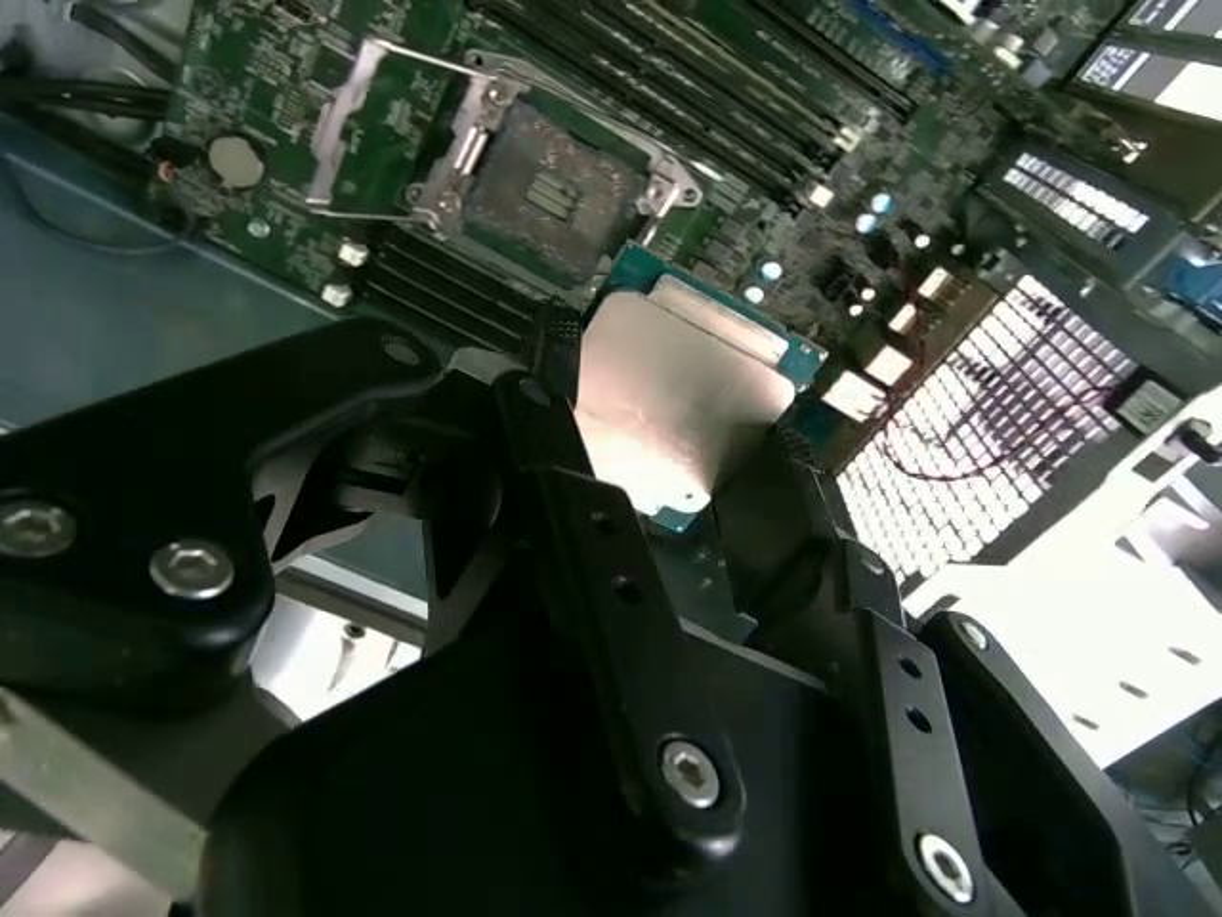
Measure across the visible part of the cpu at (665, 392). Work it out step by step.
Actual size: about 4.0 cm
Opposite edges: (580, 342), (752, 443)
Size in the image = sqrt((752 - 580)^2 + (443 - 342)^2) = 199 px
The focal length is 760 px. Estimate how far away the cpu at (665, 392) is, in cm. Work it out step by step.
Distance = focal length * actual size / size in the image = 760 * 4.0 / 199 = 15.3 cm
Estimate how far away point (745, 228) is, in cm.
30.9
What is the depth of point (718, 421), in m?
0.149
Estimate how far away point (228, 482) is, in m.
0.074
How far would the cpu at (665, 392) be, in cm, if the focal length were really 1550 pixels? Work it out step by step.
Distance = focal length * actual size / size in the image = 1550 * 4.0 / 199 = 31.2 cm
